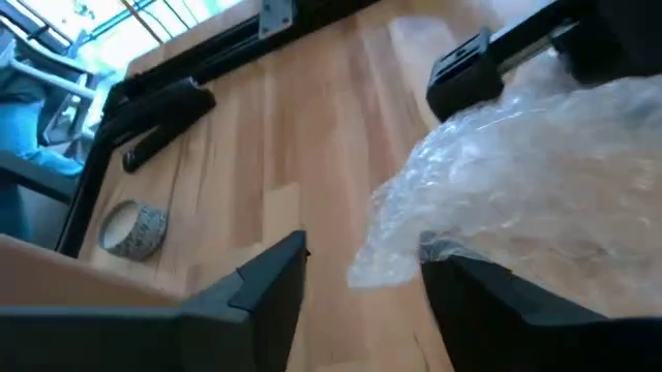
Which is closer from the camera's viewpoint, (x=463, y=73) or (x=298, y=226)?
(x=463, y=73)

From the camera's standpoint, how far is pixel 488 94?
15.1 centimetres

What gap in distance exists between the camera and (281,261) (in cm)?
8.0

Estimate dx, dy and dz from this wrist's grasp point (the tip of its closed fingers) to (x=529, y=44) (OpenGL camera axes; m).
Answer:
(0.080, 0.086, -0.043)

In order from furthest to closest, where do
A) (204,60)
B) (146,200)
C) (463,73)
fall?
(204,60) → (146,200) → (463,73)

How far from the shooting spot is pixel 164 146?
45.4cm

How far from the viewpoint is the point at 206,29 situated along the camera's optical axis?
57.1cm

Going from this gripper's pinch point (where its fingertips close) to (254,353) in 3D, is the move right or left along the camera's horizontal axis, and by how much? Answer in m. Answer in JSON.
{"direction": "left", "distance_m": 0.024}

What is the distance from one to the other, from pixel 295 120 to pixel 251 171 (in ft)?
0.239

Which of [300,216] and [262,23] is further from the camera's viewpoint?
[262,23]

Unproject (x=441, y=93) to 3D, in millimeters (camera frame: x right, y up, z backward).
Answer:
(52, 47, -163)

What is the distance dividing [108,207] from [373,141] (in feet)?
1.209

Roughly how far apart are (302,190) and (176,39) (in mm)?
476

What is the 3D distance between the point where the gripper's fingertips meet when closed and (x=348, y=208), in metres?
0.177

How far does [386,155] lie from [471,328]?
0.229 meters

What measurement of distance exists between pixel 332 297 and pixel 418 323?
6.6 centimetres

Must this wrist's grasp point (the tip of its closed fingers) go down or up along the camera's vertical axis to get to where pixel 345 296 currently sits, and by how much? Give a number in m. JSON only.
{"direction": "down", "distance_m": 0.061}

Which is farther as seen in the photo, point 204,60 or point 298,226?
point 204,60

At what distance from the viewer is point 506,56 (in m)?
0.156

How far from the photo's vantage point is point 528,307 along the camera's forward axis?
0.199 ft

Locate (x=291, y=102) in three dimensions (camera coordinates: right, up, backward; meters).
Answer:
(-0.049, 0.100, -0.386)

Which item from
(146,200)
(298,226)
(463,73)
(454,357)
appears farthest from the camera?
(146,200)

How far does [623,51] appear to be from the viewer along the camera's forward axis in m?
0.130

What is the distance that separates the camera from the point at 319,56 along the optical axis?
407mm

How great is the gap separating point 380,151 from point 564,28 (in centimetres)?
17.5

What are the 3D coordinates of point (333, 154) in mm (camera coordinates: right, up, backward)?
(0, 33, -322)

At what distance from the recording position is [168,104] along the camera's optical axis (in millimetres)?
437
